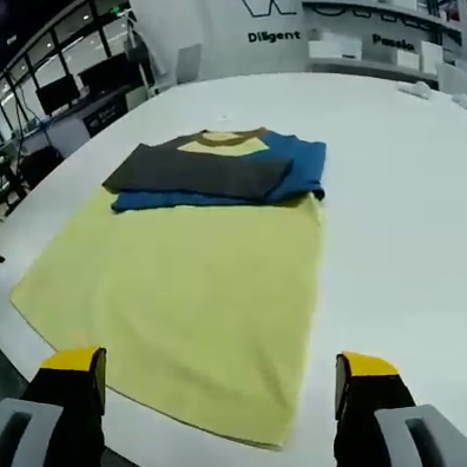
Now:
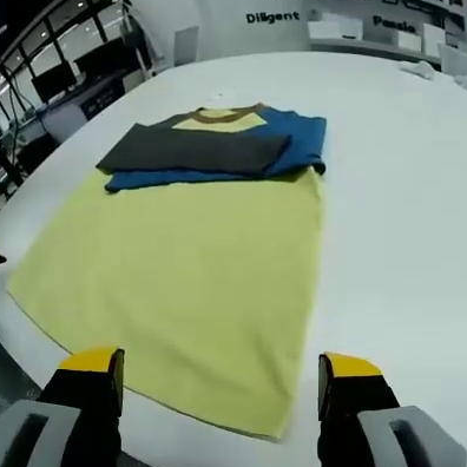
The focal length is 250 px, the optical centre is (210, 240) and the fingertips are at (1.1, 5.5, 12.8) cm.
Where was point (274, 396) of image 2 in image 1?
[276, 408]
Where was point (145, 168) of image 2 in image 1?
[151, 189]
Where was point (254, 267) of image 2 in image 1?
[256, 288]
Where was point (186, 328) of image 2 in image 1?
[191, 343]
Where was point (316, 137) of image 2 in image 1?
[316, 163]
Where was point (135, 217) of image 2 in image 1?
[139, 236]
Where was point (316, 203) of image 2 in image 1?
[316, 228]
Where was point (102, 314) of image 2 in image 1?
[106, 327]
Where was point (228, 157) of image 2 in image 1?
[231, 181]
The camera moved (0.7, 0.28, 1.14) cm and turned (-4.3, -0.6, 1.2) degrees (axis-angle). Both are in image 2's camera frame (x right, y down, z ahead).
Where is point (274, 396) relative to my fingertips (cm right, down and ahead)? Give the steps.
Same point in image 1: (276, 408)
Lens distortion: too large to triangulate
Estimated depth ≈ 12.7 cm
Right of the camera ≈ 3.9 cm
Down from the camera ≈ 9.5 cm
From the fingertips = (right, down, depth) - fingertips = (3.9, 9.5, 12.7) - (1.1, 5.5, 12.8) = (2.8, 4.0, -0.1) cm
Between the fingers? no
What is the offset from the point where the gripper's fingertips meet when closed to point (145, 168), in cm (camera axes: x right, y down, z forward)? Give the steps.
Same point in image 1: (151, 189)
Lens distortion: small
With the camera's turn undone = (151, 189) rotated by (4.3, 0.6, -1.2) degrees = (151, 171)
Disparity in x = 151 - 145 = 6 px, too small to triangulate
Estimated depth ≈ 32.4 cm
Right of the camera ≈ -8.9 cm
Down from the camera ≈ -9.9 cm
From the fingertips = (right, down, depth) - fingertips = (-8.9, -9.9, 32.4) - (1.1, 5.5, 12.8) = (-10.0, -15.4, 19.6) cm
Between the fingers? no
